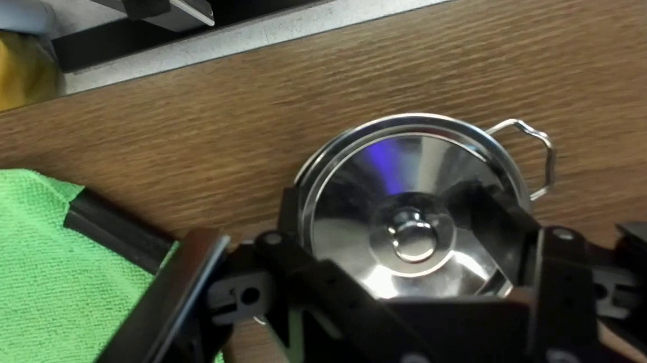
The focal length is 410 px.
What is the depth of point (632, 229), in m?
0.120
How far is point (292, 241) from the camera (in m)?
0.119
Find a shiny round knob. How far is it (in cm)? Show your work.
Location: (413, 236)
Edges: (394, 220), (430, 256)
Size in the image = sqrt((430 - 394)**2 + (256 - 220)**2) = 51 px
Physical size ~ 2.0 cm
Distance from the camera = focal length * physical size / size in the image = 410 * 2.0 / 51 = 16.1 cm
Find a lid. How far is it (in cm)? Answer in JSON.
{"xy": [383, 179], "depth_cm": 16.7}
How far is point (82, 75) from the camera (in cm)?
90.0
